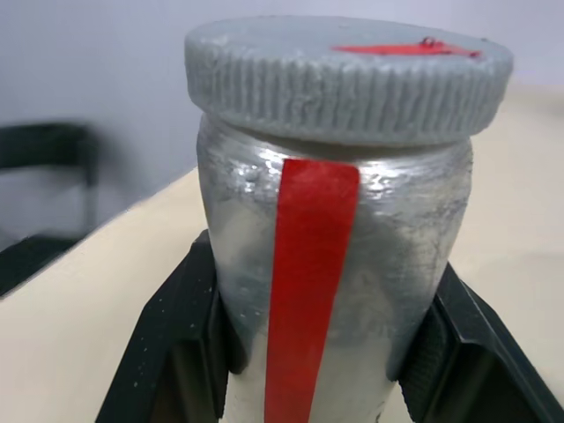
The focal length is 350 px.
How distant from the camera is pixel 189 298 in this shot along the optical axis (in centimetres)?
6.2

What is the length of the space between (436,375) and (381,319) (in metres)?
0.016

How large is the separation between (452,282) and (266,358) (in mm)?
38

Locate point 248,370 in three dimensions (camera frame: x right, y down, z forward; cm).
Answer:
(-0.6, 3.1, 6.7)

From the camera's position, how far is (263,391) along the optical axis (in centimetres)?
6.7

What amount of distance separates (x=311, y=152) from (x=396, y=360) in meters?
0.044

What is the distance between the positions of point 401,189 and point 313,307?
0.92 inches

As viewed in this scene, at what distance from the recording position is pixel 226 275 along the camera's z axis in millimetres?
61

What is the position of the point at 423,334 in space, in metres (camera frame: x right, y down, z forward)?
(0.026, 0.023, 0.065)

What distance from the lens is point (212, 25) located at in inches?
2.51

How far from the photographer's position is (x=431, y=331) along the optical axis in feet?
0.205

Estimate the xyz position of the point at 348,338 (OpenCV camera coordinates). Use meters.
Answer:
(0.011, 0.021, 0.059)

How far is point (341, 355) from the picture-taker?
6.0 centimetres

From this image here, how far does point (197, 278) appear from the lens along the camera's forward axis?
66 millimetres

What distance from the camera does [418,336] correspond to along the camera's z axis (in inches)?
2.61

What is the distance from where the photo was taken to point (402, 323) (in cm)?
6.1

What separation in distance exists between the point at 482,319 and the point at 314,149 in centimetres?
4.3
